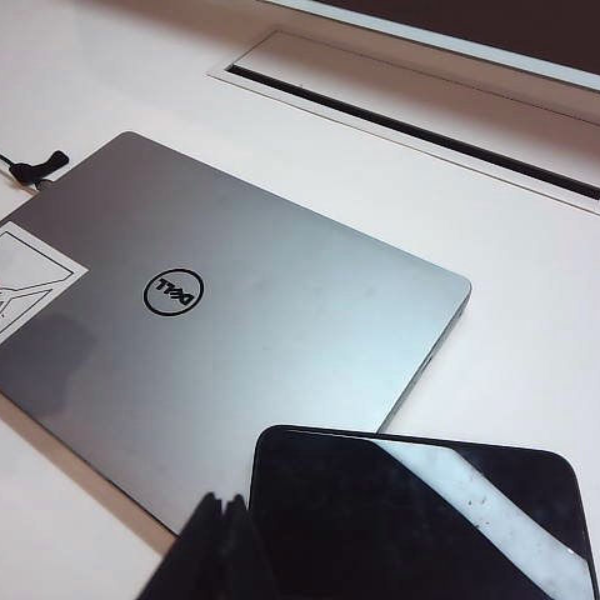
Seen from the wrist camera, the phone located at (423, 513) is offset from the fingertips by 0.075 meters to the right.
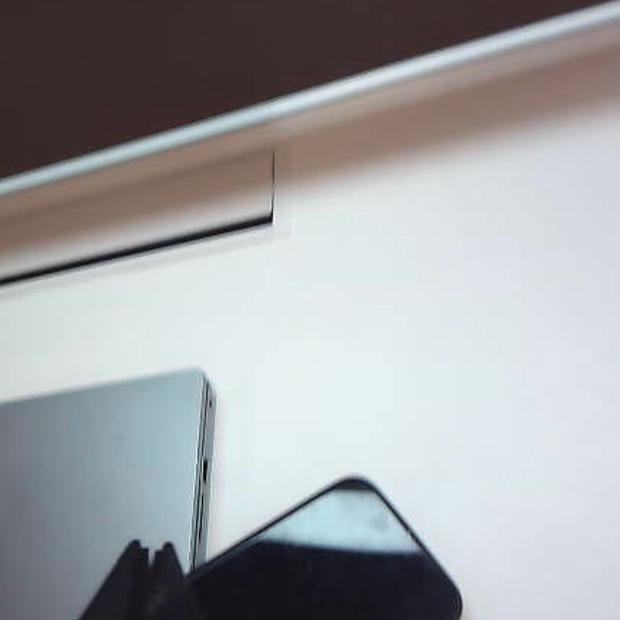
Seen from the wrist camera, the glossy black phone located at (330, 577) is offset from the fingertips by 0.058 meters to the right.
